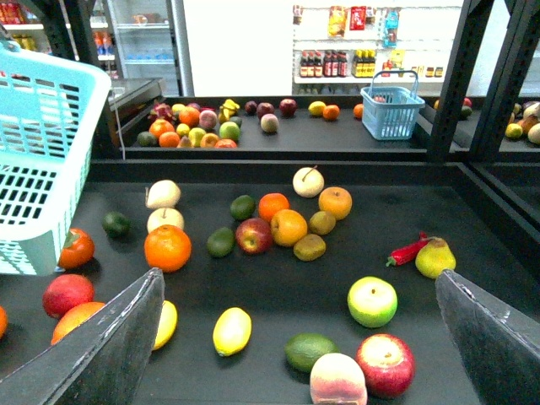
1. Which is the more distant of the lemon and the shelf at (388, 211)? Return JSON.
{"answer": "shelf"}
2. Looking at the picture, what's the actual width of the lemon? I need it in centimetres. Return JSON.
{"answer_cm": 6}
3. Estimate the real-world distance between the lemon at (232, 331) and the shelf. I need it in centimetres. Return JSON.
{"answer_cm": 56}
